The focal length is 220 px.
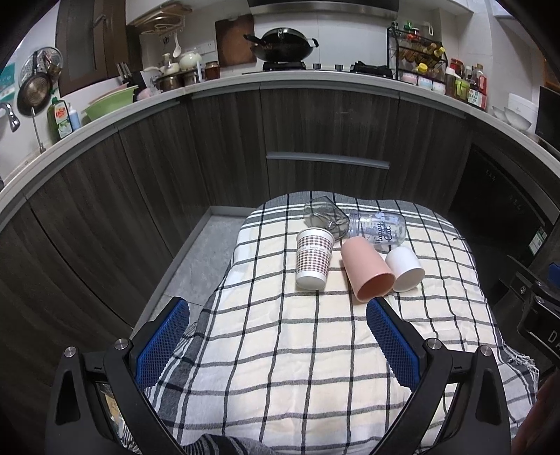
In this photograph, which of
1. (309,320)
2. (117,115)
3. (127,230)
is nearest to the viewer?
(309,320)

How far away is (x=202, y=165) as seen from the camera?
1.073 m

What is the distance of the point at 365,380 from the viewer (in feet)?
0.785

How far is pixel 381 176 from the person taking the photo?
90.9 centimetres

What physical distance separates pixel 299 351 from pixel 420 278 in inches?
9.64

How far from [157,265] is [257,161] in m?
0.681

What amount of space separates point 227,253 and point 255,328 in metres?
0.825

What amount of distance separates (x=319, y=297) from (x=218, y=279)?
2.408ft

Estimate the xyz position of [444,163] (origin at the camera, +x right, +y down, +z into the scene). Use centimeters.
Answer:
(79.6, -35.7, 75.2)

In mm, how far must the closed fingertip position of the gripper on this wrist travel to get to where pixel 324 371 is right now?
212

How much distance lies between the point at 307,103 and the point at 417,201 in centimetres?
72.8

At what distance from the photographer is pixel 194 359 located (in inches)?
9.79

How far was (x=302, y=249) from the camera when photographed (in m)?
0.365

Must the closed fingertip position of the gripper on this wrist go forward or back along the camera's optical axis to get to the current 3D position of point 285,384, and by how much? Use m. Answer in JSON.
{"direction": "forward", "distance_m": 0.117}

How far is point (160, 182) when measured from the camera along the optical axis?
2.618 ft

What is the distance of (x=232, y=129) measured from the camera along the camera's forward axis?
904 millimetres

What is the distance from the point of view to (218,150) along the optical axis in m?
0.996

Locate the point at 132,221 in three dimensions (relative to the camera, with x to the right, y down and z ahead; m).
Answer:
(-0.543, -0.062, 0.671)

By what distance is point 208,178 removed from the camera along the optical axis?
1.128 m

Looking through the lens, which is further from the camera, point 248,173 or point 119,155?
point 248,173

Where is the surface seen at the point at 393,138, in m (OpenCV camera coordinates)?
(0.506, -0.434, 0.769)

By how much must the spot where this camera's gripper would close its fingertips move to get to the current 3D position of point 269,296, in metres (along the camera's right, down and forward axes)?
(-0.014, 0.066, 0.230)

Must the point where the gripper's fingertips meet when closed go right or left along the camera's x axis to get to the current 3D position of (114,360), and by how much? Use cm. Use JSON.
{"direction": "left", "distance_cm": 5.9}

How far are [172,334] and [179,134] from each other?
1.023 m

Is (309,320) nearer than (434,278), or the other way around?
(309,320)

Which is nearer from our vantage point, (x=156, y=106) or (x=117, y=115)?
(x=117, y=115)

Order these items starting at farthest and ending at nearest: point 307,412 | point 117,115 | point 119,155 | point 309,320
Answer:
point 119,155 → point 117,115 → point 309,320 → point 307,412
